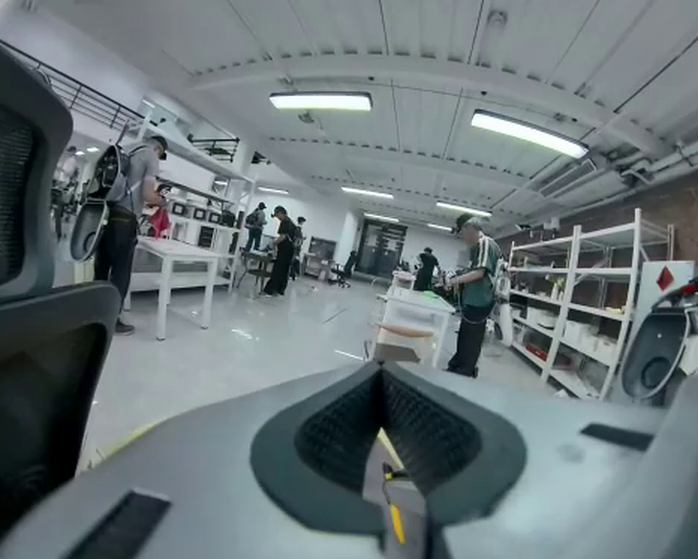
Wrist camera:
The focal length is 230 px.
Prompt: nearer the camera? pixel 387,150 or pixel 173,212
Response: Pixel 173,212

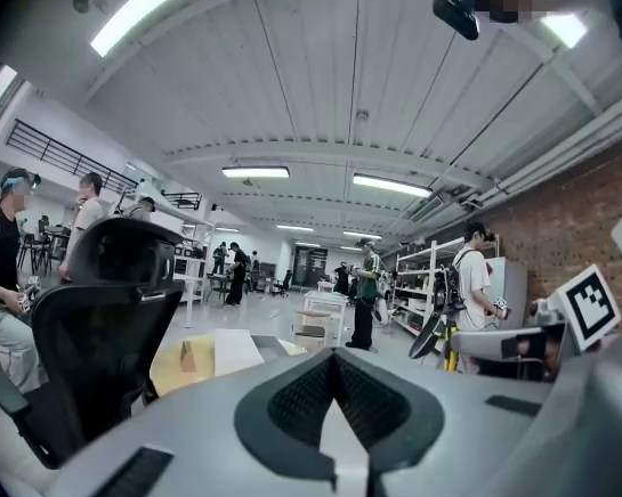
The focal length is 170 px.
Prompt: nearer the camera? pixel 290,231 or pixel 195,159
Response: Pixel 195,159

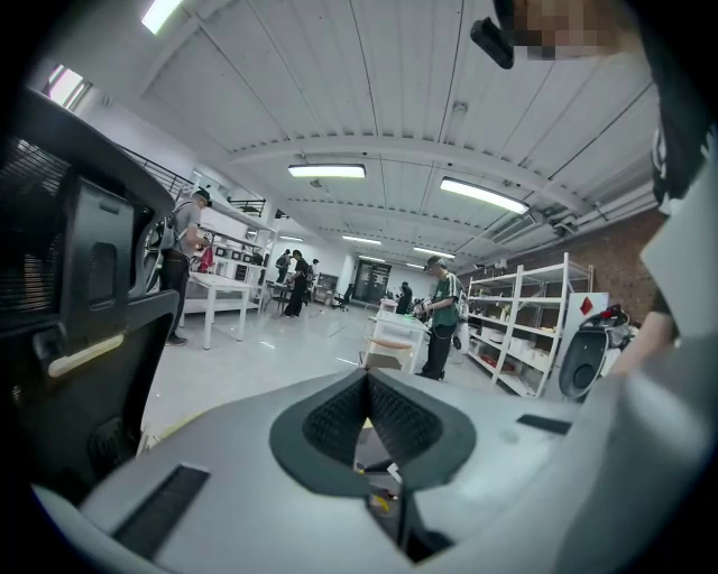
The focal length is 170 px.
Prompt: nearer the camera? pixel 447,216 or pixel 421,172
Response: Pixel 421,172

